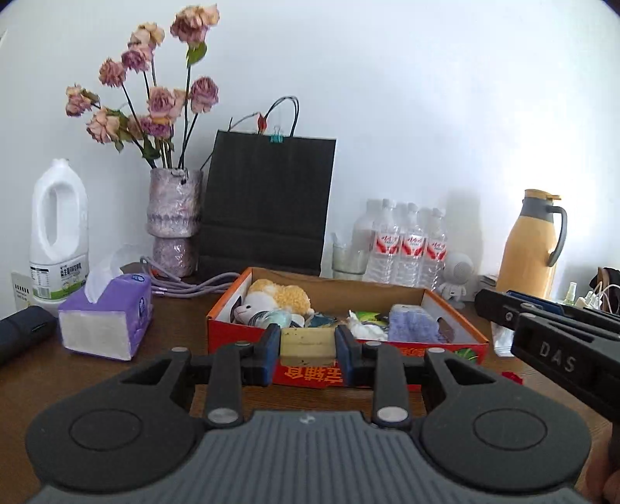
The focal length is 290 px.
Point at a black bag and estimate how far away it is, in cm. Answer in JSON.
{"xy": [267, 191], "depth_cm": 55.1}
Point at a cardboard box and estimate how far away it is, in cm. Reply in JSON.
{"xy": [330, 296], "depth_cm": 50.3}
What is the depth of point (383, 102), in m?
0.61
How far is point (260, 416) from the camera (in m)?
0.06
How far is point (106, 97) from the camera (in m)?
0.58
